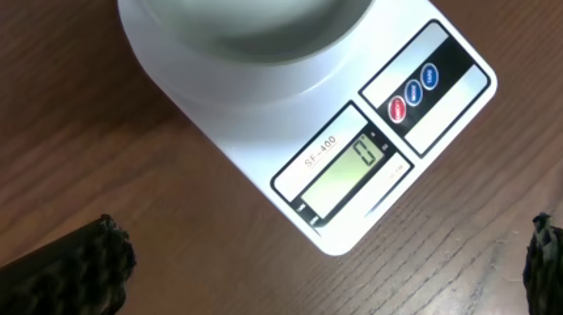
How long is the display at (362, 156) physically? Reply in plain English.
Answer:
About 5.1 cm, I think.
will need to grip the display at (362, 156), how wide is it
Reply in plain English.
Answer:
That'd be about 1.8 cm.
Camera-to-display at (362, 156) range? Reply in plain English.
Answer:
About 24.9 cm.
